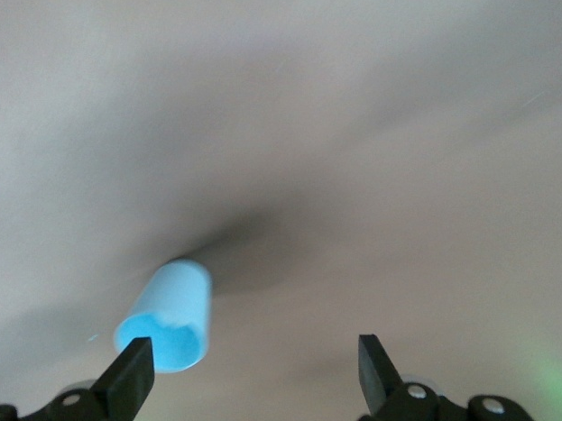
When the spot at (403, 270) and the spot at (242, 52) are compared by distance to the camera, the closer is the spot at (242, 52).
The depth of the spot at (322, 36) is 9.9 in.
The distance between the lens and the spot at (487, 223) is 13.0 in.
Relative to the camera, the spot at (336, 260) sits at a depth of 13.9 in.
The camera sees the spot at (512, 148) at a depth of 11.5 in.
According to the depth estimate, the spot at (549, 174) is 12.0 in from the camera.
